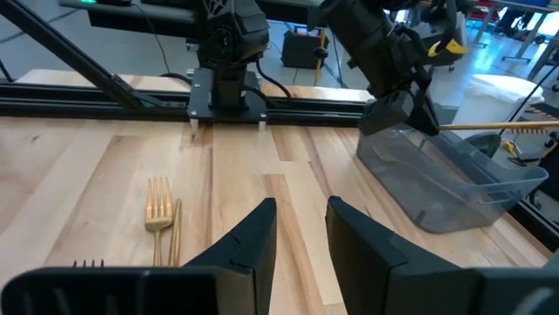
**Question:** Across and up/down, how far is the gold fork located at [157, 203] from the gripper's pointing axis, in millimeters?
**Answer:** Left: 137 millimeters, then down: 93 millimeters

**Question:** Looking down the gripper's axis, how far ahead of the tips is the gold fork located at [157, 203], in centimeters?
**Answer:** ~16.6 centimeters

